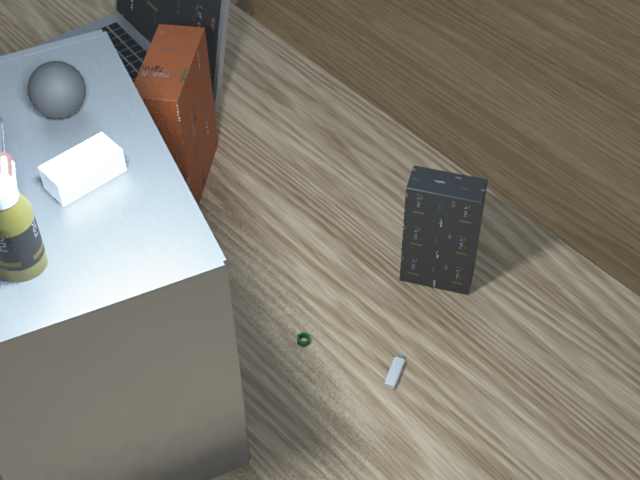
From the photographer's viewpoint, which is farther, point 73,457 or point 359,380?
point 359,380

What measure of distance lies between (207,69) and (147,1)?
283 mm

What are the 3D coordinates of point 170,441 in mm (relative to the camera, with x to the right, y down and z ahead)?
(-154, 208, 1043)

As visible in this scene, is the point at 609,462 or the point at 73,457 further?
the point at 609,462

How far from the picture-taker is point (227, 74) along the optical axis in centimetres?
161.3

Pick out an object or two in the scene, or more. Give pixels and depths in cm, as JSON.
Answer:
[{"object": "block", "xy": [82, 168], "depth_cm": 93.1}]

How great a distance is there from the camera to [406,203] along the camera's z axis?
1213 mm

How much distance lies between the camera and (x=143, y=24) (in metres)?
1.637

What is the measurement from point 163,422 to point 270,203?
0.475m

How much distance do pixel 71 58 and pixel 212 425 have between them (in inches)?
16.56

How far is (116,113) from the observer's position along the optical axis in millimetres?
1028

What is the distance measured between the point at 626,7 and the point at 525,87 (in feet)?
1.726

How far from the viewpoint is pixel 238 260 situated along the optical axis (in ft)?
4.423

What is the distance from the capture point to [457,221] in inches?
47.63

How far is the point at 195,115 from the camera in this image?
1.347 metres

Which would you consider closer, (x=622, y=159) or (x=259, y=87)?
(x=259, y=87)

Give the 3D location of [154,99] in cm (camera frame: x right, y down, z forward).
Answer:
(-20.5, -17.4, 125.1)

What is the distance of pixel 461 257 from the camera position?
4.113 feet
